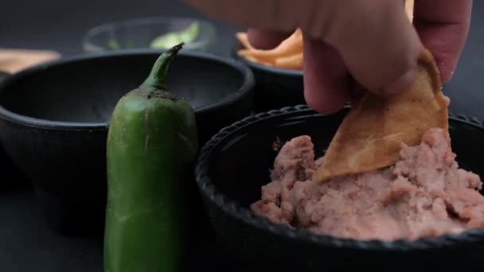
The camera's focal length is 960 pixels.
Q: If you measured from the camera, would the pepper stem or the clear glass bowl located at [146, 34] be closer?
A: pepper stem
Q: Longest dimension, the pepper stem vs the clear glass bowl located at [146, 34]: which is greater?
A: clear glass bowl
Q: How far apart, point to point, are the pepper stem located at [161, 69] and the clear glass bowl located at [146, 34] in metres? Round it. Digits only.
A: 0.38
